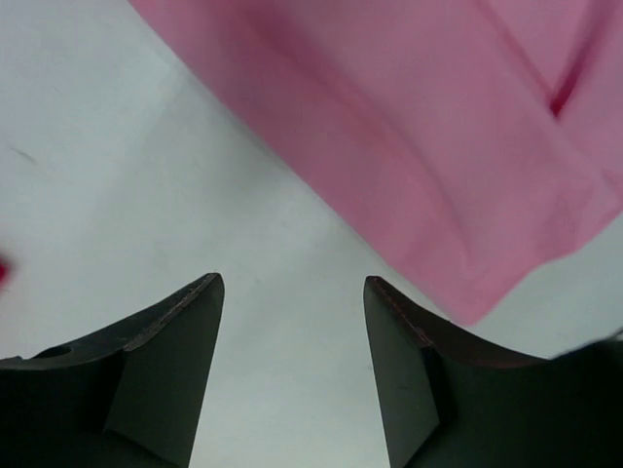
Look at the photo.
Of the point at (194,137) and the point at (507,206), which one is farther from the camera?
The point at (507,206)
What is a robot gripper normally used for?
Grasping and holding objects.
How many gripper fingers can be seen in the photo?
There are two gripper fingers in view.
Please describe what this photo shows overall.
A piece of pink fabric lies on a plain, pale surface, with some folds in it toward the upper right. Two dark gripper fingers reach in from the bottom of the photo, and a small blurry red spot shows at the left edge.
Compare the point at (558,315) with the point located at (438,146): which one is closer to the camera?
The point located at (438,146)
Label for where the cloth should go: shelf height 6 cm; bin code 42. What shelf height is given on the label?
The shelf height given is 6 cm.
